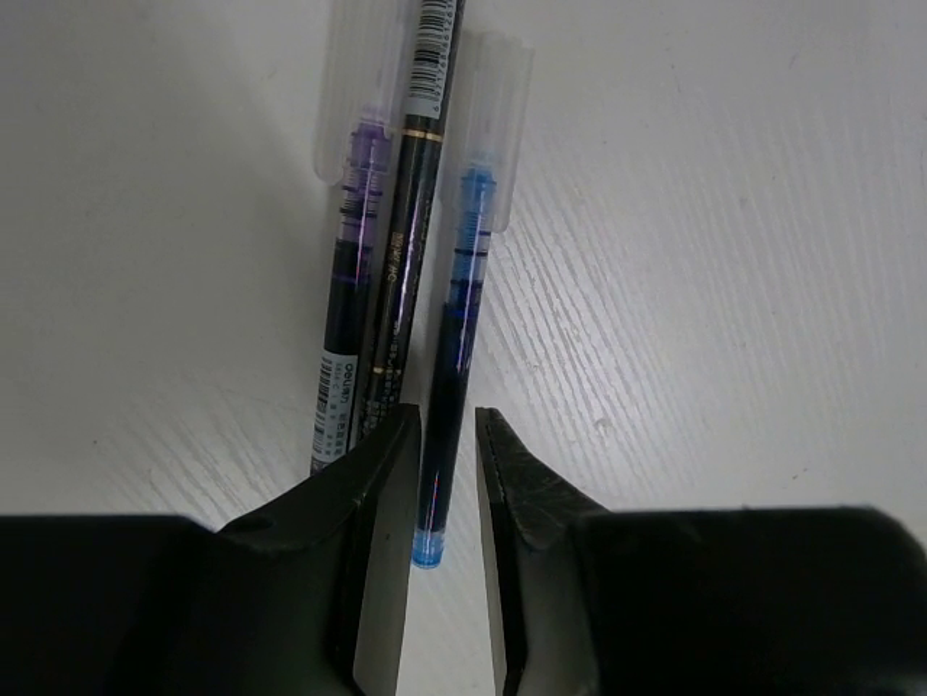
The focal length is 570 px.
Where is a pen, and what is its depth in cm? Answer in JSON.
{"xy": [490, 97], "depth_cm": 13.8}
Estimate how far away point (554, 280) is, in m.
0.157
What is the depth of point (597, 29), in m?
0.139
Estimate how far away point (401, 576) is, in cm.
11.5
